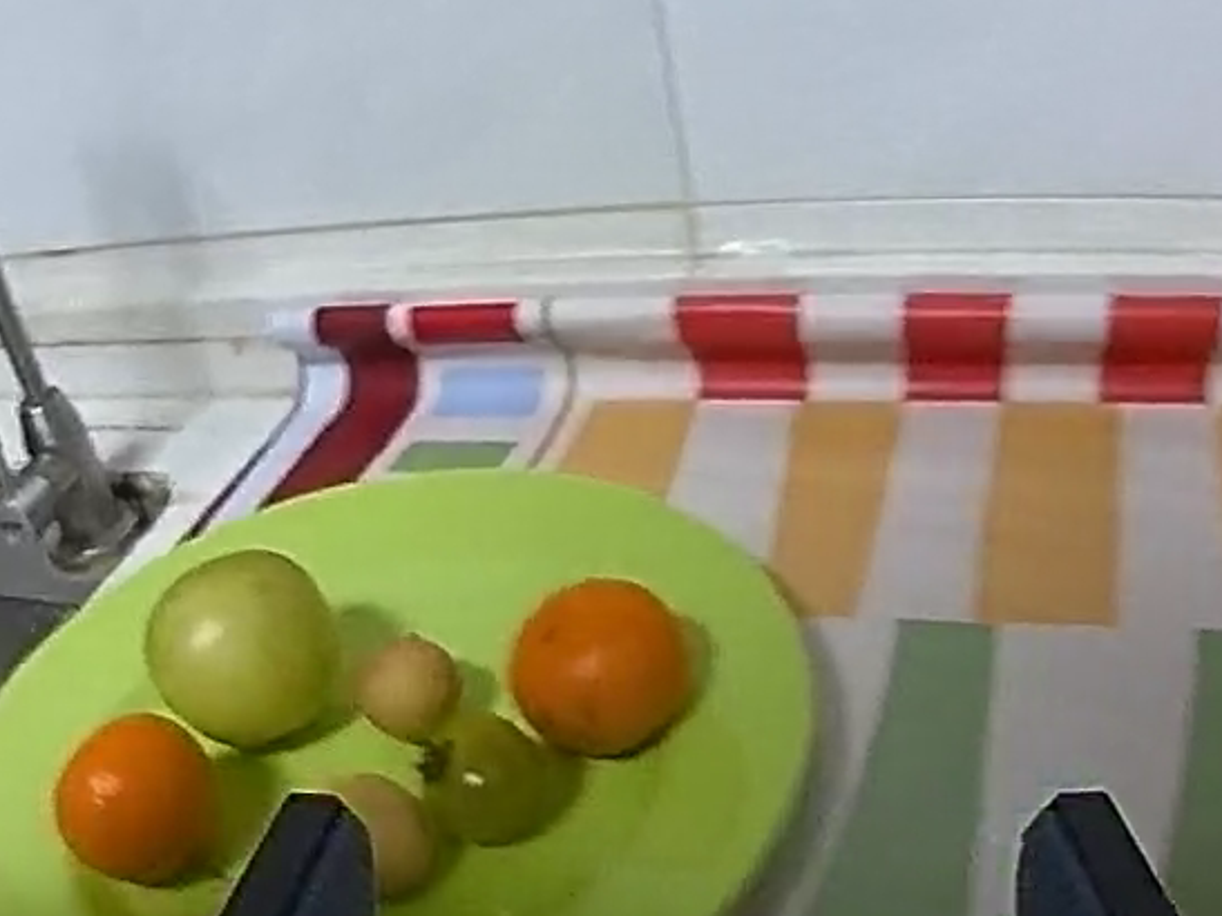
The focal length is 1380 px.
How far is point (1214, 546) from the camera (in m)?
0.363
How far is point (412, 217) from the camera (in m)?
0.487
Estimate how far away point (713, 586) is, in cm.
35.3
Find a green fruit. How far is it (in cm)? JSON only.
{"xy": [246, 642], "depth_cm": 32.2}
